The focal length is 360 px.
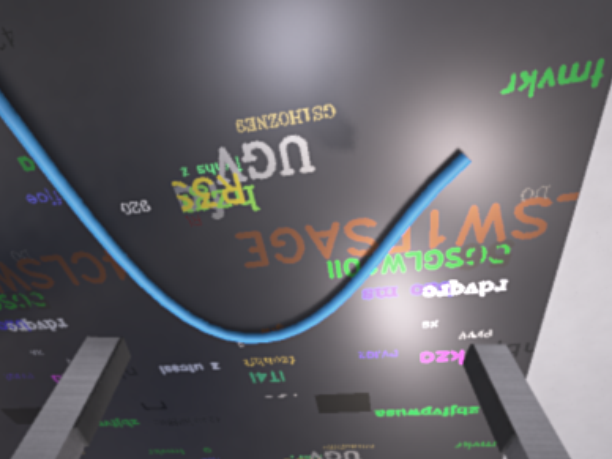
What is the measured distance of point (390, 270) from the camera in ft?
0.711

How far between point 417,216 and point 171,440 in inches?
12.71

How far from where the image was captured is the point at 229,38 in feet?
0.519

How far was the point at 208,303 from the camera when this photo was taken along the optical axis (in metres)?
0.239

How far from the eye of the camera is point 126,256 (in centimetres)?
21.9

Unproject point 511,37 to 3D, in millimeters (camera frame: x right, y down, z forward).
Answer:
(83, -77, 153)

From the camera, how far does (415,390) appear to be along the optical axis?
276 millimetres

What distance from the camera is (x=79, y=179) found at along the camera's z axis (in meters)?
0.196

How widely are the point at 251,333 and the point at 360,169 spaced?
139mm

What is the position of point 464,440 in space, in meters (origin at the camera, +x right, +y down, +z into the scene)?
(0.140, 0.188, 0.310)

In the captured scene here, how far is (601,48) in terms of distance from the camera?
0.154 metres

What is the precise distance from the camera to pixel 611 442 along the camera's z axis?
190.1 centimetres

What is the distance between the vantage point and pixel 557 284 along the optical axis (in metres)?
1.374

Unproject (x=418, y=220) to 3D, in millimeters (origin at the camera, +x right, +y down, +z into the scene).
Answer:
(61, -4, 198)

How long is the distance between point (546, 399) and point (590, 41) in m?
2.119
